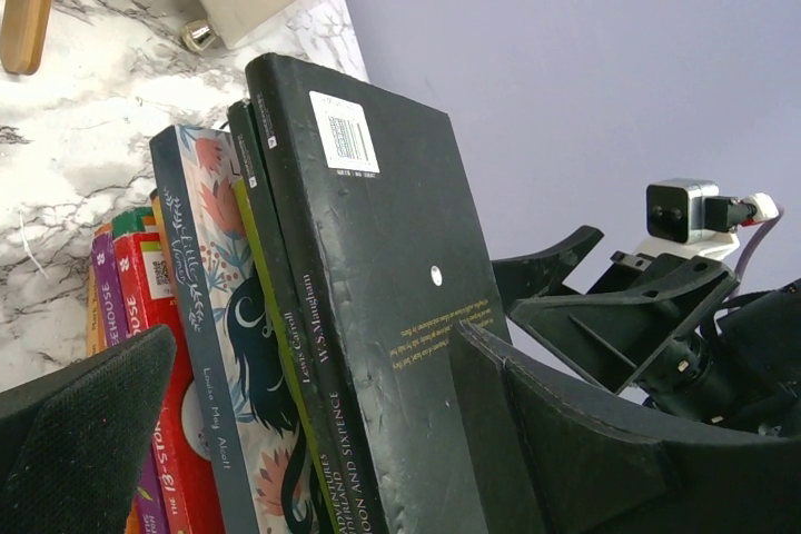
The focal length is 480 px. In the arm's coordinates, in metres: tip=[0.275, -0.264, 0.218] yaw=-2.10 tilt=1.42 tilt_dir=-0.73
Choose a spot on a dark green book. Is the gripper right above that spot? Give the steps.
Dark green book: at (369, 188)
Spot straight below the gripper: (14, 406)
Offset right in the picture ~ 0.033 m
Offset up in the picture ~ 0.071 m
Picture right, in the arm's axes = (cos(yaw), sin(yaw)) = (cos(-2.10), sin(-2.10)) = (-0.505, -0.863)
Picture up, in the arm's axes = (-sin(yaw), cos(yaw)) = (0.863, -0.505)
Move = offset right * picture right + offset up * picture up = 0.033 * (-0.505, -0.863) + 0.071 * (0.863, -0.505) = (0.045, -0.064) m
Target = tip + move = (0.275, -0.264) + (0.045, -0.064) = (0.320, -0.328) m
Length of the move = sqrt(0.045**2 + (-0.064)**2) = 0.078 m
Lined up (within 0.02 m)? 0.078 >= 0.02, so no
